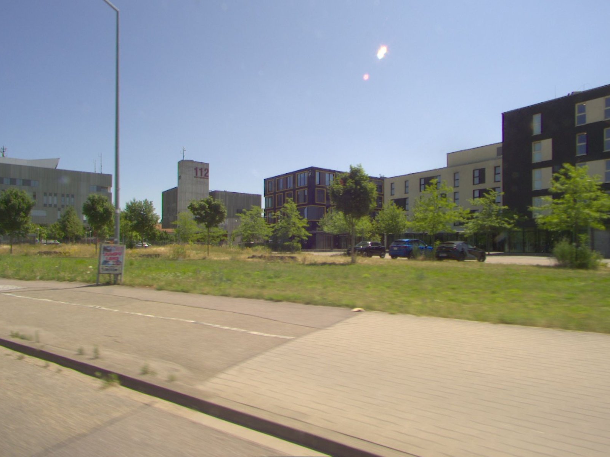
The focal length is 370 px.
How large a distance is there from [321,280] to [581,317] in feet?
25.6

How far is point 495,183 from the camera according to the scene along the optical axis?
55.8m

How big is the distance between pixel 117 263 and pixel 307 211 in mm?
64036

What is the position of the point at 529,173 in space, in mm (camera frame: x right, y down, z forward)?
(25383, -6015, 43112)

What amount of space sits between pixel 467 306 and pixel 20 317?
900 cm

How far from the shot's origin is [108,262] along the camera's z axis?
37.4 ft

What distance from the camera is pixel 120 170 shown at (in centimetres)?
1165

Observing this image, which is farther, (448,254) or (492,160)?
(492,160)

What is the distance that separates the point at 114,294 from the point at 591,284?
47.2 ft

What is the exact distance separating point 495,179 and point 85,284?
57.3 metres

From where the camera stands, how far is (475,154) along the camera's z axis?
202ft

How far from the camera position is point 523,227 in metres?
43.4

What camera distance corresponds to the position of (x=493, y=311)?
7.23 meters

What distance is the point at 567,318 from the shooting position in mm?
6720

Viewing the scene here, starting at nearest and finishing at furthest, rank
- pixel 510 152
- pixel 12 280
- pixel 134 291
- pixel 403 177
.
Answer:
pixel 134 291
pixel 12 280
pixel 510 152
pixel 403 177

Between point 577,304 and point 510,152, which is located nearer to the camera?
point 577,304

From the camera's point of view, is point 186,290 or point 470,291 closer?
point 186,290

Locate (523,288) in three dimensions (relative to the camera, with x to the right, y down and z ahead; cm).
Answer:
(641, 171, 1112)

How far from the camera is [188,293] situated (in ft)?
31.1

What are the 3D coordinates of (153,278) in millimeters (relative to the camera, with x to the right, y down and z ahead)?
(-4978, 1578, 12125)

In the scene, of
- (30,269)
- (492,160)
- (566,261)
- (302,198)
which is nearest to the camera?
(30,269)

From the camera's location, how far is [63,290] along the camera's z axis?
9.97 meters

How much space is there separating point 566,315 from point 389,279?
284 inches
